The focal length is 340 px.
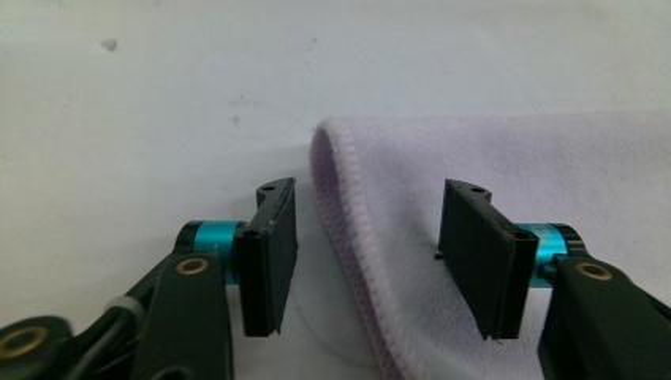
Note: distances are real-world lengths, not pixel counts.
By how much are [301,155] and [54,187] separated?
7.5 centimetres

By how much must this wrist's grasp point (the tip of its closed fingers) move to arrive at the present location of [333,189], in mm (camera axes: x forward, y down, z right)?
(-13, -8, -10)

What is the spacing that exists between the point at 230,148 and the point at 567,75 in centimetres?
19.8

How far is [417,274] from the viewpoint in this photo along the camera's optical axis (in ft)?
0.316

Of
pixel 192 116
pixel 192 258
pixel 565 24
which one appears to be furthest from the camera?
pixel 565 24

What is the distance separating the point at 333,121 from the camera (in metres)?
0.115

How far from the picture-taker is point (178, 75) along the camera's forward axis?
0.133 m

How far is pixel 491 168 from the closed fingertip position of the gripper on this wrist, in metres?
0.058

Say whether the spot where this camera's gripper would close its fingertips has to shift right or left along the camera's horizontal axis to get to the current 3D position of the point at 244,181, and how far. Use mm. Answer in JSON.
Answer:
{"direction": "left", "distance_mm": 40}

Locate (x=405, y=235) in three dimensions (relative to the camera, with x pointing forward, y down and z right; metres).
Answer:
(0.103, 0.014, 0.021)

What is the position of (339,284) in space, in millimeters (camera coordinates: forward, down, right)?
(99, 27, 1)

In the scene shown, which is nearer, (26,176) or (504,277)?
(504,277)

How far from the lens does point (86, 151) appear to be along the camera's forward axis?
10.8cm

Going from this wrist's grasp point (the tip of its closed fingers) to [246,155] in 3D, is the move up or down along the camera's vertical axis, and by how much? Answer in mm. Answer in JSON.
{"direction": "up", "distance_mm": 19}

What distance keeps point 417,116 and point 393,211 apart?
0.060 m

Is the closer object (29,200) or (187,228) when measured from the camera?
(187,228)

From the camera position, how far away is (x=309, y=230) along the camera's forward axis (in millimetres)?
103

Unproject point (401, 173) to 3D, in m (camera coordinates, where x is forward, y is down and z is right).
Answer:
(0.120, -0.006, 0.023)

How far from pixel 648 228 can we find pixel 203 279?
0.567 feet

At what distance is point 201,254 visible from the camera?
0.227 feet

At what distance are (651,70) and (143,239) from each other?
1.017ft

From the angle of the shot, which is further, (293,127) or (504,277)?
(293,127)

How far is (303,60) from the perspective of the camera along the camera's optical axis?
0.504 feet

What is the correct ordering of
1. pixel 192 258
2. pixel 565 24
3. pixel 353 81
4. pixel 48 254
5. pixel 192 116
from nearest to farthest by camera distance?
pixel 192 258 → pixel 48 254 → pixel 192 116 → pixel 353 81 → pixel 565 24

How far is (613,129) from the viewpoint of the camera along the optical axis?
16.2 cm

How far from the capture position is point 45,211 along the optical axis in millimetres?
96

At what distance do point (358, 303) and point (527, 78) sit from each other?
16.6 centimetres
